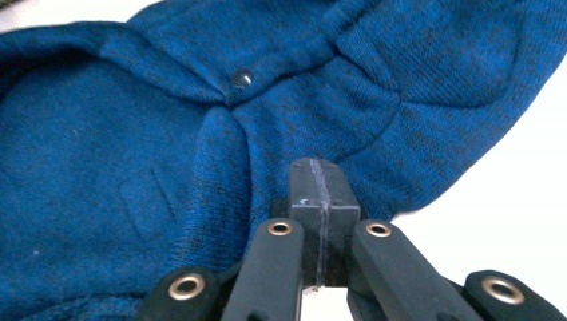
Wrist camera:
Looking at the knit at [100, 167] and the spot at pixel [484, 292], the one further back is the knit at [100, 167].
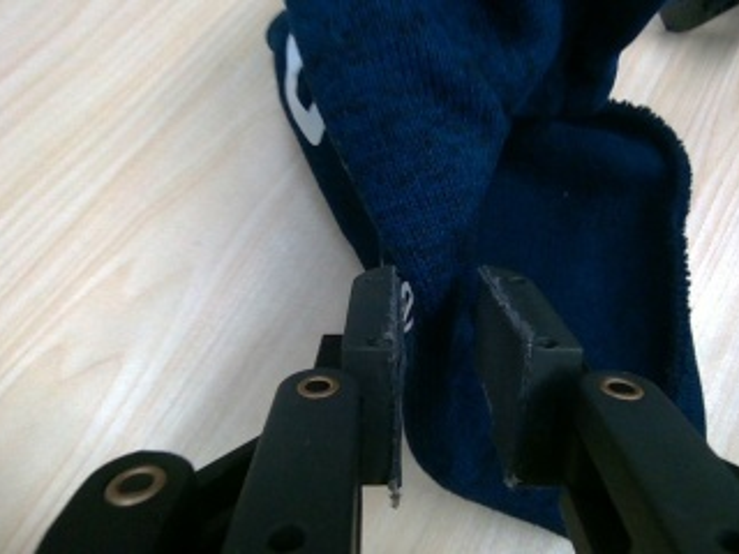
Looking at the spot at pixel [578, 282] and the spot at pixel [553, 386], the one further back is the spot at pixel [578, 282].
